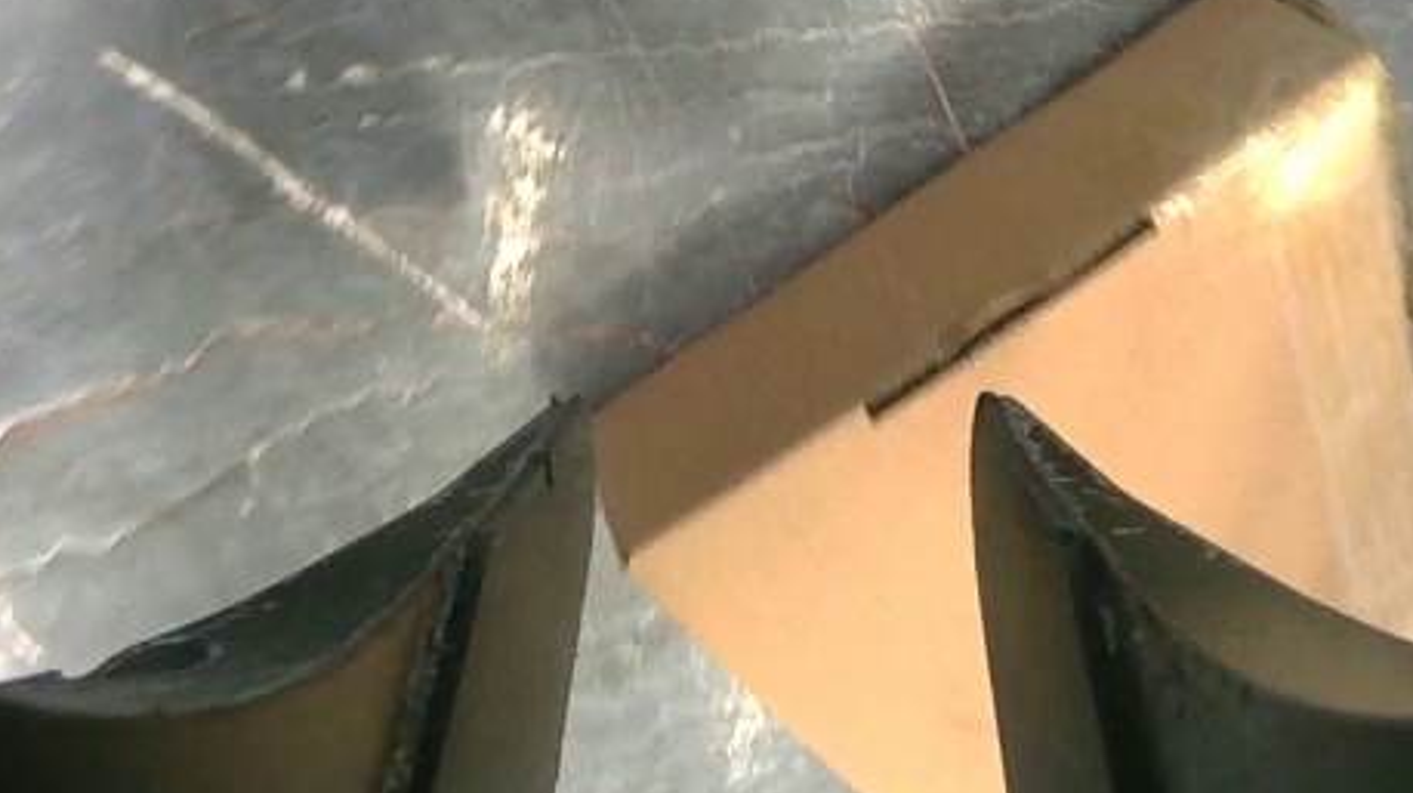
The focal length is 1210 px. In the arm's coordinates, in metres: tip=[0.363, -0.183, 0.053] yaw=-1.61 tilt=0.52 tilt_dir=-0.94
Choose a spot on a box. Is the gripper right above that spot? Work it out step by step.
Box: pixel (1146, 368)
Where the gripper would land: (656, 261)
Offset right in the image ≈ 0.068 m
Offset up in the image ≈ -0.018 m
Image right, in the arm's axes = (cos(yaw), sin(yaw)) = (cos(-1.61), sin(-1.61)) = (-0.039, -0.999)
Image up, in the arm's axes = (-sin(yaw), cos(yaw)) = (0.999, -0.039)
Move = offset right · image right + offset up · image up = 0.068 · (-0.039, -0.999) + (-0.018) · (0.999, -0.039) = (-0.021, -0.067) m
New position = tip + move = (0.363, -0.183) + (-0.021, -0.067) = (0.342, -0.250) m
Distance to move = √((-0.021)² + (-0.067)²) = 0.070 m
Lined up (within 0.02 m)? 0.070 ≥ 0.02, so no
